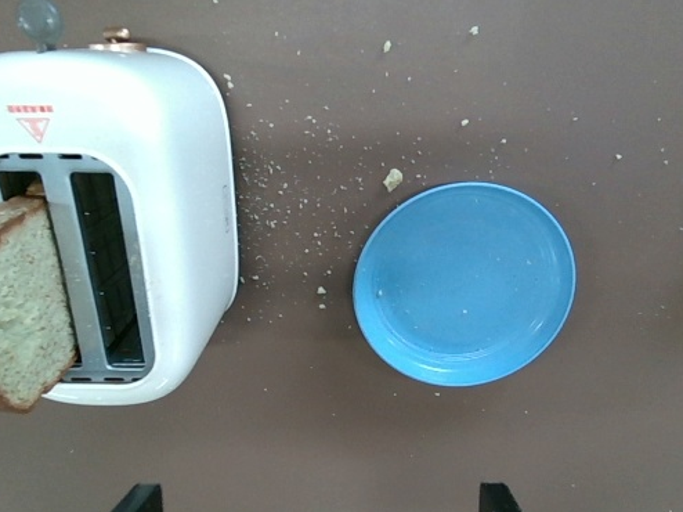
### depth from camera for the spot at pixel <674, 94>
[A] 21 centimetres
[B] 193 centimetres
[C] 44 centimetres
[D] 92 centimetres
[C] 44 centimetres

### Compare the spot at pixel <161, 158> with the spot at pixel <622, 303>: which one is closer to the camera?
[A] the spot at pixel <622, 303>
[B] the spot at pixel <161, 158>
[B] the spot at pixel <161, 158>

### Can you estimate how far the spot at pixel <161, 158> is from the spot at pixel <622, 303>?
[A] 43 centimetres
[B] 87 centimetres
[A] 43 centimetres

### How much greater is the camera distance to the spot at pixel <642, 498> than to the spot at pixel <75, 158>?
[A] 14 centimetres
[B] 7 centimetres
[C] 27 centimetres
[C] 27 centimetres

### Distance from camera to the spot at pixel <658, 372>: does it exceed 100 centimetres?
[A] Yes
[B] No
[B] No

